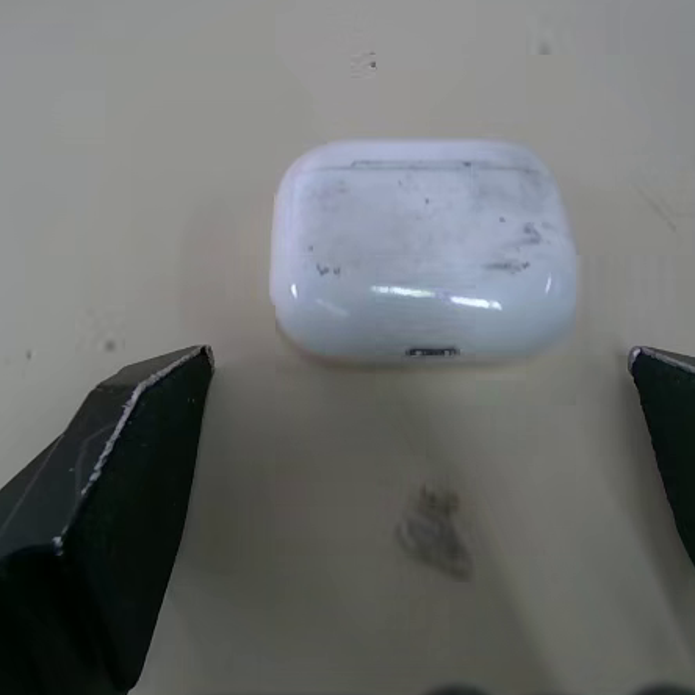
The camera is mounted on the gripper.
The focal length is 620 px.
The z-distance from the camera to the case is 9.6 cm.
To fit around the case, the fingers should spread 4.9 cm.
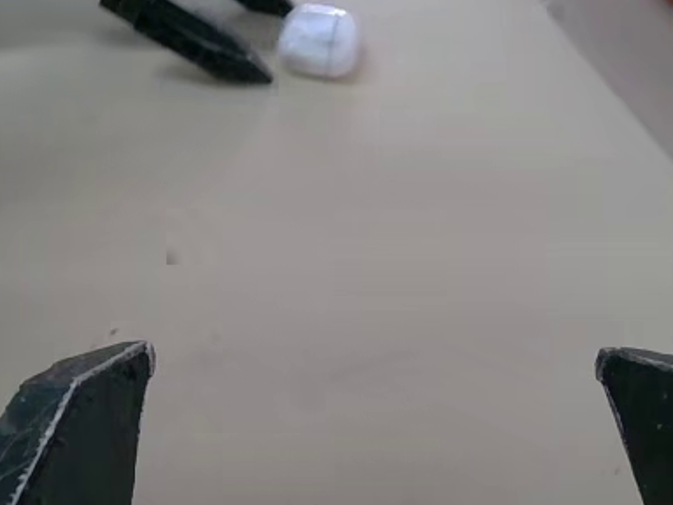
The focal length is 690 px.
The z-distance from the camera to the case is 36.6 cm.
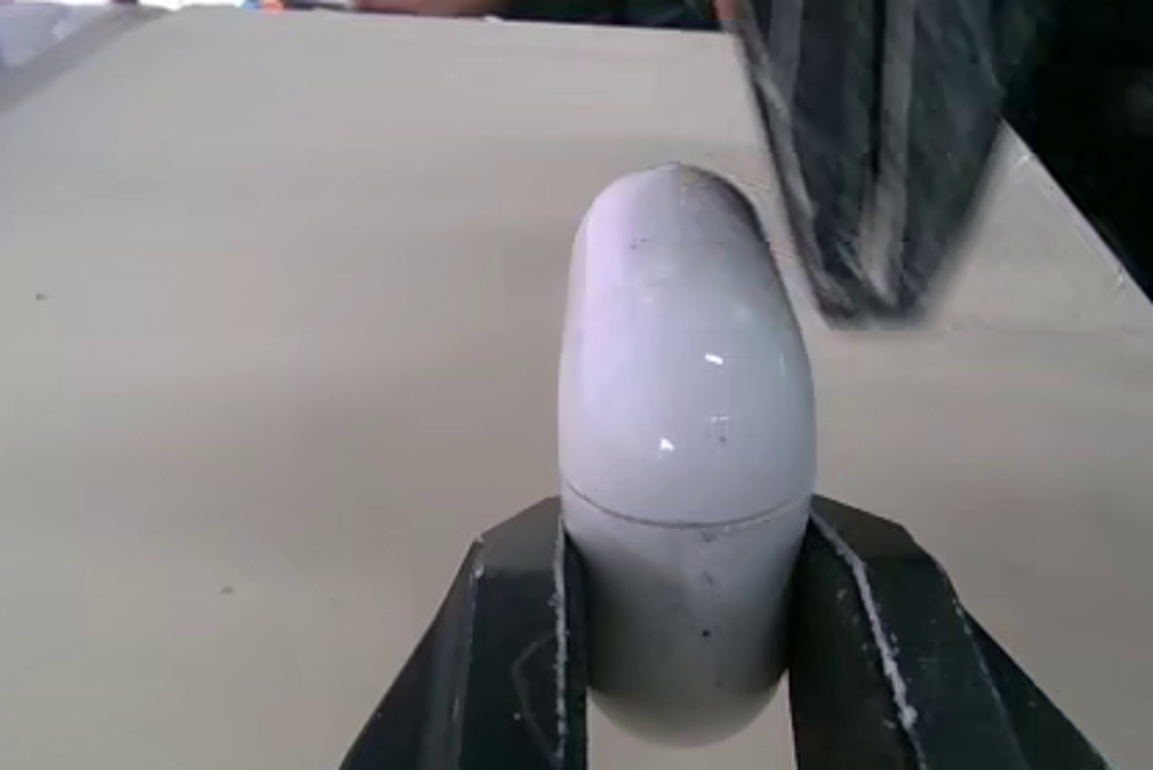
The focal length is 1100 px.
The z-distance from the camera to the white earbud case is 7.7 cm.
